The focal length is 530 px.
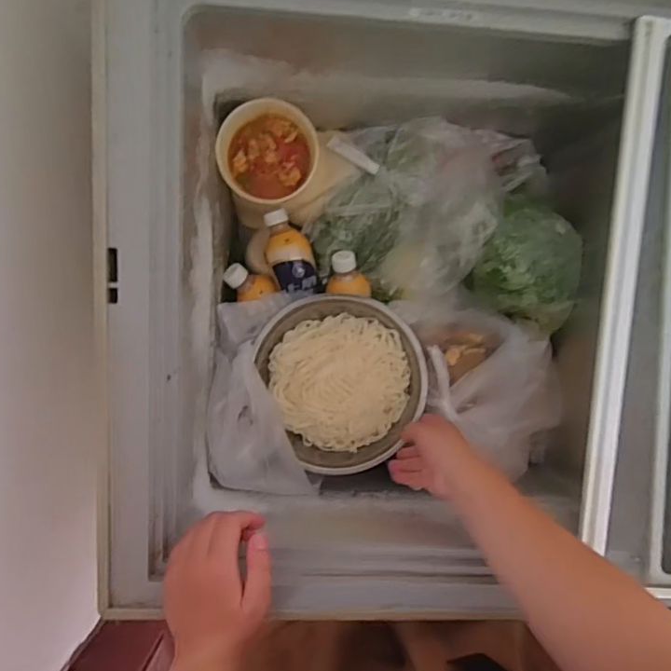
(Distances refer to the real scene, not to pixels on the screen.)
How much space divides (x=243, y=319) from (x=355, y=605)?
1.233 feet

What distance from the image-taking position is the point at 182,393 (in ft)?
1.621

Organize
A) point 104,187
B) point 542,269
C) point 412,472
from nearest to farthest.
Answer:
1. point 104,187
2. point 412,472
3. point 542,269

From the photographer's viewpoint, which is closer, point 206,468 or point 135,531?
point 135,531

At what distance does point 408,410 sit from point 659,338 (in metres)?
0.303

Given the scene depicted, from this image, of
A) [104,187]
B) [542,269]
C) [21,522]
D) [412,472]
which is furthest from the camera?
[542,269]

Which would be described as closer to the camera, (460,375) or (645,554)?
(645,554)

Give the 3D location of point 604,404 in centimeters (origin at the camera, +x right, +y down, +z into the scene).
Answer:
(23.9, 6.4, 46.5)

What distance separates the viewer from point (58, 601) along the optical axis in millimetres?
586

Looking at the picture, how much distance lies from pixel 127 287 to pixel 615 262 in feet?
1.368

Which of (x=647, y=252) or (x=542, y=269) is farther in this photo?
(x=542, y=269)

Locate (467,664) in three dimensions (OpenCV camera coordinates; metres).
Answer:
(0.105, 0.263, 0.398)

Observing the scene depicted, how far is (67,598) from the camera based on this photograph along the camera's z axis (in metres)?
0.613

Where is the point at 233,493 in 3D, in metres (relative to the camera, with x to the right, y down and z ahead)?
(-0.121, 0.190, 0.616)

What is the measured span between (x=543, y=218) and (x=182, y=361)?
18.73 inches

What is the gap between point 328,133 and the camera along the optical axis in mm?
767

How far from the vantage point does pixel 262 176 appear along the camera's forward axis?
27.21 inches

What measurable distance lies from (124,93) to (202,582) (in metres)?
0.390

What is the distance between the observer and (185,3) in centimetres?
47.2

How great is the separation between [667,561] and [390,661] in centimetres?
29.3

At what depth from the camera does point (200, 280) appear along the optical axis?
0.578m

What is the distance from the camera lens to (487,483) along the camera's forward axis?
0.442 m

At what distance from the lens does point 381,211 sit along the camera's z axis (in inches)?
28.95
